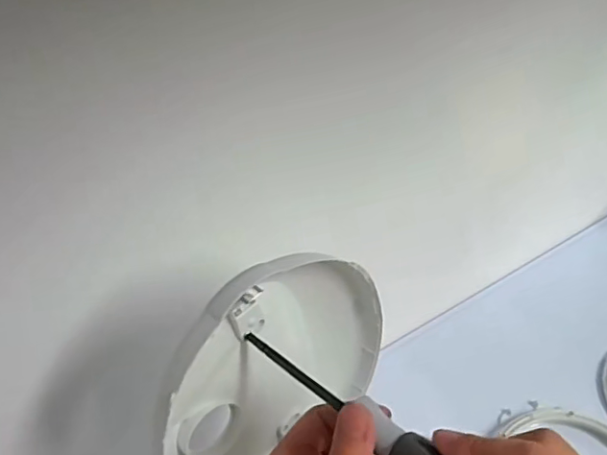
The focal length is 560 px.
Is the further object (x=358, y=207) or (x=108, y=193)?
(x=358, y=207)

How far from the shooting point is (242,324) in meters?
0.375

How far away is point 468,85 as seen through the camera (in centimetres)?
78.3

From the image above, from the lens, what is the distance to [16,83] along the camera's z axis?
669 millimetres

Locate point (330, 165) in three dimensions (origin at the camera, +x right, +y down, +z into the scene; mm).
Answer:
(42, -94, 849)

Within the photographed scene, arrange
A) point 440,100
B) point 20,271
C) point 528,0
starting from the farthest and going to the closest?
point 440,100 → point 528,0 → point 20,271

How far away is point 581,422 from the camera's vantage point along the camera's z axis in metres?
0.659

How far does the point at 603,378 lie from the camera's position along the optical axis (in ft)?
2.372

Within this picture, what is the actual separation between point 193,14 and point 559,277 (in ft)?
2.338

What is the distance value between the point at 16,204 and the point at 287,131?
0.380m

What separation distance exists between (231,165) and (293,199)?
104 mm

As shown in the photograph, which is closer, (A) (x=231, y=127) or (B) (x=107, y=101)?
(B) (x=107, y=101)

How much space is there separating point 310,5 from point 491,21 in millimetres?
253

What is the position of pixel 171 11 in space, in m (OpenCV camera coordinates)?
(-0.182, -0.297, 0.783)

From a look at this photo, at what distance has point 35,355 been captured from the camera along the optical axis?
0.656 meters

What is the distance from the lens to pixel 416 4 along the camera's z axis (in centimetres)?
78.0

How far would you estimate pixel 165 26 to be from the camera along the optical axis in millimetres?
789

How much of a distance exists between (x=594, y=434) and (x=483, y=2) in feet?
1.862

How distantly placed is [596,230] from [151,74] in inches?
30.59

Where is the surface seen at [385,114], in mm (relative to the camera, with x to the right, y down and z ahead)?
(122, -167, 828)

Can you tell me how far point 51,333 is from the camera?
0.675 meters

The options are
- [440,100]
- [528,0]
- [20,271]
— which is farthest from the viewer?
[440,100]
